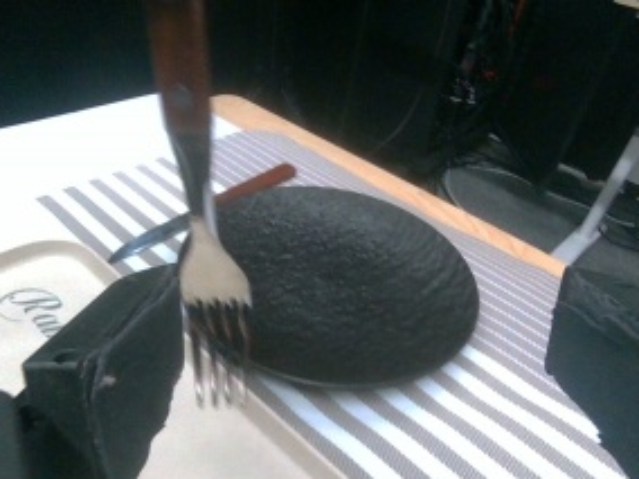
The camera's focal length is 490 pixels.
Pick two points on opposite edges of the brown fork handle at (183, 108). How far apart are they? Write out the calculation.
Actual span ≈ 1.3 cm
Edge pixels: (162, 110), (207, 106)
Span in pixels = √((207 − 162)² + (110 − 106)²) = 45 px
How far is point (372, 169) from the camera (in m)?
0.555
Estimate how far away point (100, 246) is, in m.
0.364
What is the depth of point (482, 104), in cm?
188.1
